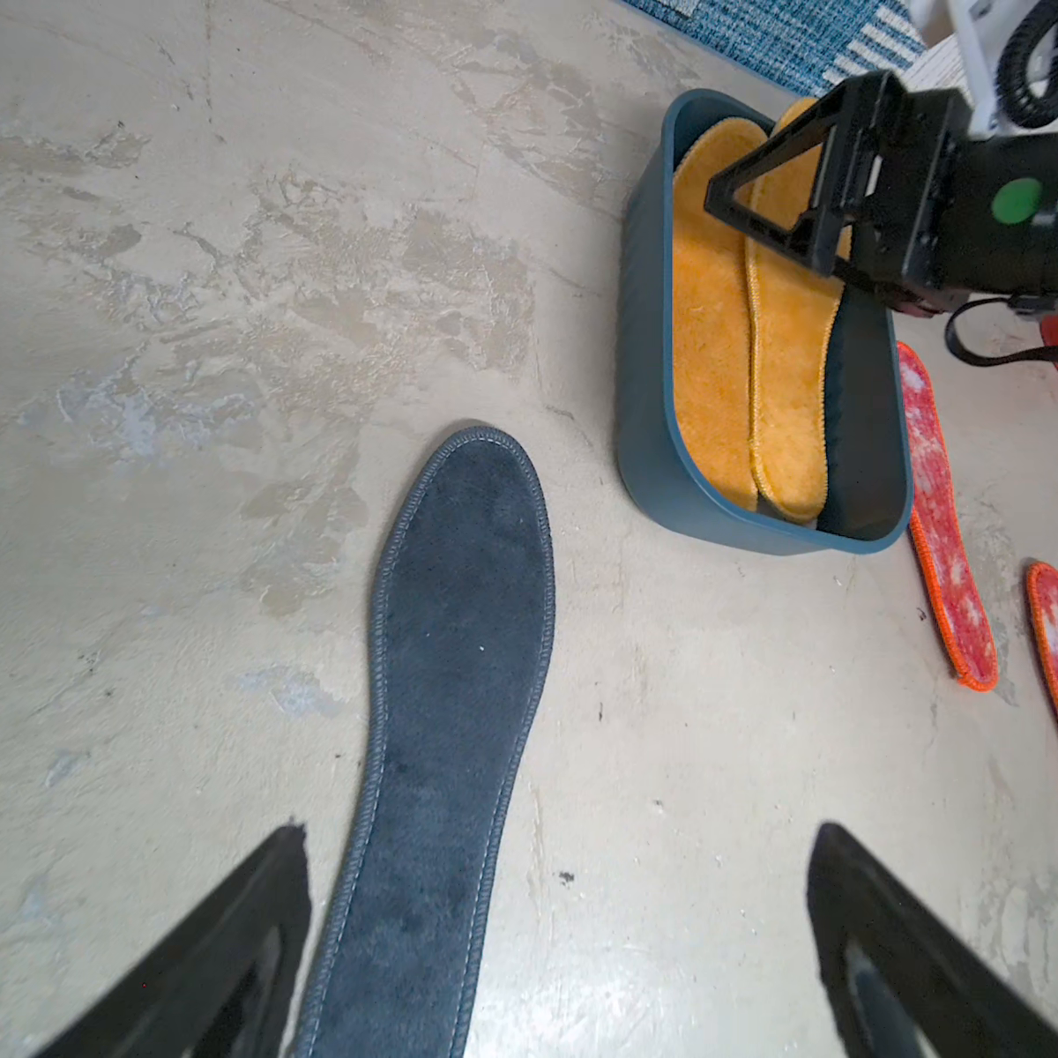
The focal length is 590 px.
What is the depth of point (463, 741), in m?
0.246
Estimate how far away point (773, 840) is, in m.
0.302
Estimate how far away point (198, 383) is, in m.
0.241
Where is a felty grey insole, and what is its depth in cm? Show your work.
Position in the image: (464, 589)
Opposite edges: (370, 738), (517, 764)
Size in pixels = √((517 - 370)² + (764 - 738)²) = 149 px
True size ≈ 6.1 cm
Distance from the camera = focal length · true size / size in pixels = 590 · 6.1 / 149 = 24.2 cm
